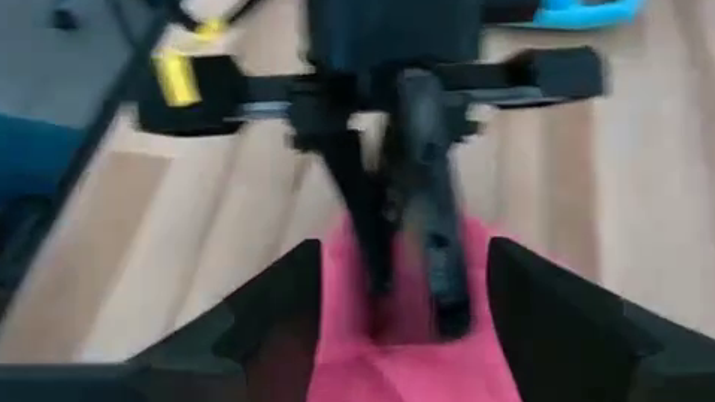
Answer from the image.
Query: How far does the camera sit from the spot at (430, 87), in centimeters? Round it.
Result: Maybe 15 centimeters.
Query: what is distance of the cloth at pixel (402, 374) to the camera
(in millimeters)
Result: I'd estimate 228 millimeters.
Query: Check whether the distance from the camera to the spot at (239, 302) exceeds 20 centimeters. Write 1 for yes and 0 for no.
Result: 0
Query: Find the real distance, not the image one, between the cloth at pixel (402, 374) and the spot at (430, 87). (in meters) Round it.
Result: Estimated: 0.14 meters.
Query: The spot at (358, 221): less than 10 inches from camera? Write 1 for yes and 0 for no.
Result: 1
